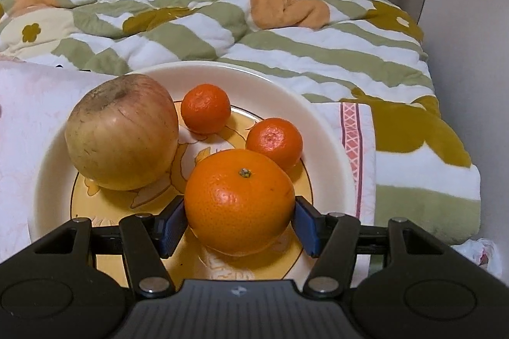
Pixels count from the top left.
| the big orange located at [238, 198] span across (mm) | 49 |
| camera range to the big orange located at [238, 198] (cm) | 11.7 |
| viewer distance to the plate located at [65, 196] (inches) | 6.5 |
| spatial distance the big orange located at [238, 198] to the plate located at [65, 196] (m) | 0.127 |
